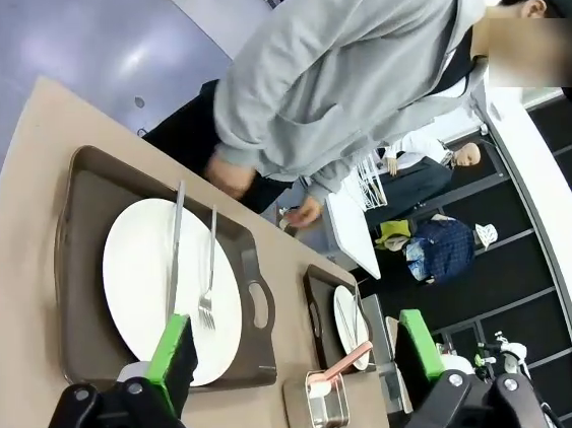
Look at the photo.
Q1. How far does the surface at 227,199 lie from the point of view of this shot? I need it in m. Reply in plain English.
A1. The scene depth at the surface at 227,199 is 0.70 m.

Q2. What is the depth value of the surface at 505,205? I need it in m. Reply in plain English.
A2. The surface at 505,205 sits 3.96 m from the camera.

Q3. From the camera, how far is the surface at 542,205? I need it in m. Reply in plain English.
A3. The surface at 542,205 lies at roughly 3.60 m from the camera.

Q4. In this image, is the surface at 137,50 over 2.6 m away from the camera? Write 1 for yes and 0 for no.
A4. 0

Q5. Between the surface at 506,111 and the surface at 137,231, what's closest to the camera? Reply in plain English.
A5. Measured from the camera, the closer of the surface at 506,111 and the surface at 137,231 is the surface at 137,231.

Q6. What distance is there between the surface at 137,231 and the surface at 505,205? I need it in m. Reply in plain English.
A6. A straight line from the surface at 137,231 to the surface at 505,205 would be 4.54 m long.

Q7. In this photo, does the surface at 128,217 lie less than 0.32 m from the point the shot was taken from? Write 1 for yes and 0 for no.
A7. 0

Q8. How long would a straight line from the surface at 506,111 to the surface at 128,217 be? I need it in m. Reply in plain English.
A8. In the real scene, the surface at 506,111 and the surface at 128,217 are separated by 5.06 m, point to point.

